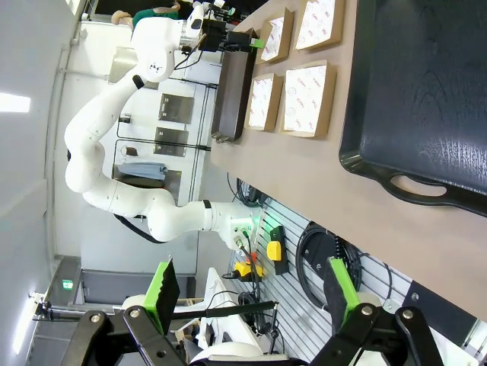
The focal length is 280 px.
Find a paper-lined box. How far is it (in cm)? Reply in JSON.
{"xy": [264, 98], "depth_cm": 68.1}
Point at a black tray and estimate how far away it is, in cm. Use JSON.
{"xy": [416, 116], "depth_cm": 29.9}
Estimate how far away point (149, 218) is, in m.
0.89
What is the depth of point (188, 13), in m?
2.44
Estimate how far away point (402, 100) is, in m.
0.32
